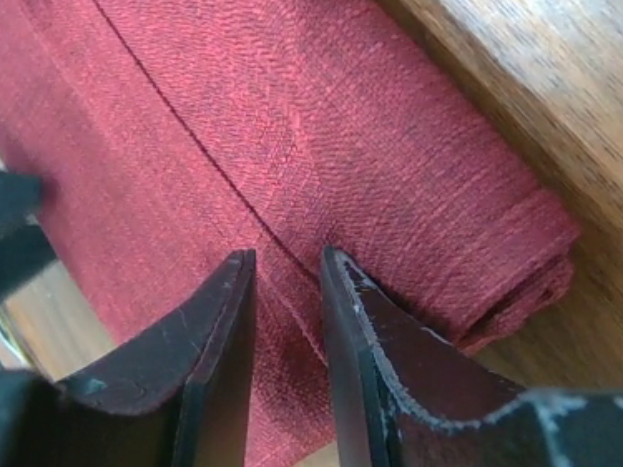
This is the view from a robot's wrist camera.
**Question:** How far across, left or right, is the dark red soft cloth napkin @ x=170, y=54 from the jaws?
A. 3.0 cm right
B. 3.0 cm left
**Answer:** B.

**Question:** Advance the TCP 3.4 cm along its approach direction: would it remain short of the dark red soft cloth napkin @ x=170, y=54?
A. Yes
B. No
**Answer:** A.

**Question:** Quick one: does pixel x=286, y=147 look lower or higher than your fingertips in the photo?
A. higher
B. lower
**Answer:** A.

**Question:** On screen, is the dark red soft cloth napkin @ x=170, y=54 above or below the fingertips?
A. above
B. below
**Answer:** A.

